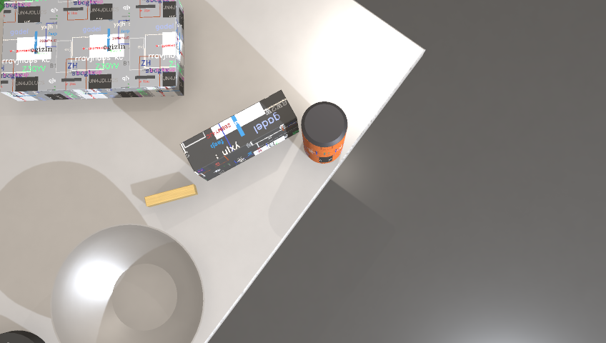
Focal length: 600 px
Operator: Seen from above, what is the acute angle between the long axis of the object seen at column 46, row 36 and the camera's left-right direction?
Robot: About 2°.
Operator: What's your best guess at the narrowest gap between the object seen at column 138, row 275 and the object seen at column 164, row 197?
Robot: About 47 mm.
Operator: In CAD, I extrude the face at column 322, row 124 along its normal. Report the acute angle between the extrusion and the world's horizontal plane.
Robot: About 90°.
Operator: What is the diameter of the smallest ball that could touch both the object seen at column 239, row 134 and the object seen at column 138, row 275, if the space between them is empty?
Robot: About 79 mm.
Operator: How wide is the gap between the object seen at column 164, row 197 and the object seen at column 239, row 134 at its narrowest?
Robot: About 17 mm.
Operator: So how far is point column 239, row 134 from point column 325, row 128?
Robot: About 114 mm.
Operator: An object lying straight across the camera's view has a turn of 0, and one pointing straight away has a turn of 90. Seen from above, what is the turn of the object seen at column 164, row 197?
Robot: About 15°.
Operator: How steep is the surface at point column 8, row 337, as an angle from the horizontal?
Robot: About 0°.
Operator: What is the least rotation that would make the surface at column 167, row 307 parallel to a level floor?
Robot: About 0°.
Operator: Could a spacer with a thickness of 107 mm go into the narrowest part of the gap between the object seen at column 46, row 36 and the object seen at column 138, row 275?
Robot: Yes.
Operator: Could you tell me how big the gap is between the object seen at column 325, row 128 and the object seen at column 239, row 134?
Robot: About 10 mm.
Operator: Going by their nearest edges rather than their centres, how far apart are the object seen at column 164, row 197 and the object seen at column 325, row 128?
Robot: About 154 mm.
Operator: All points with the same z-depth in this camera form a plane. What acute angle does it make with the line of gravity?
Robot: About 82°.
